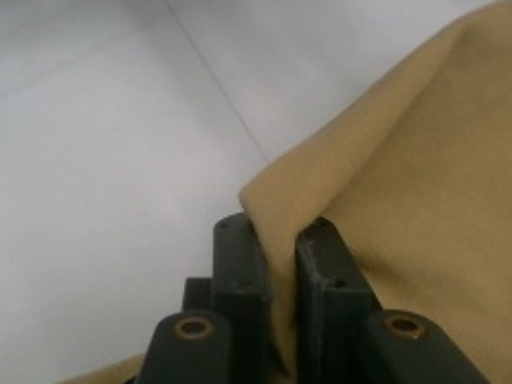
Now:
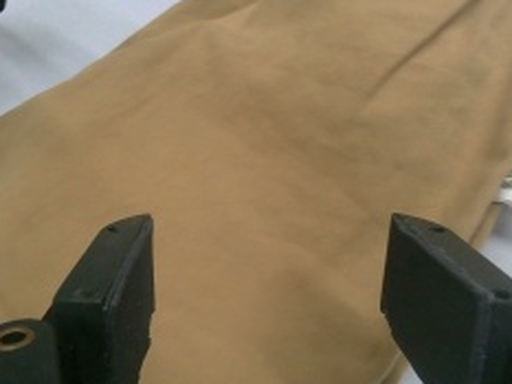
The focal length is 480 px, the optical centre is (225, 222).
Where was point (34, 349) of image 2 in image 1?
on the gripper
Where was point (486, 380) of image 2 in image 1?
on the gripper
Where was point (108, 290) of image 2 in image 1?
on the gripper
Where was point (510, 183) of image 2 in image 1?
out of view
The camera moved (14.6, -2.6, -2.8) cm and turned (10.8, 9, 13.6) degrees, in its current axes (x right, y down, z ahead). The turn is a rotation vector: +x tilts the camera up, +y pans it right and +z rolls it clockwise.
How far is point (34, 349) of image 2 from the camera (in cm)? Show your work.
In image 1: it moves with the camera, so can't triangulate
Depth ~ 6.2 cm
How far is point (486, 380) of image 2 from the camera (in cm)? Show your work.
In image 1: it moves with the camera, so can't triangulate
Depth ~ 7.0 cm
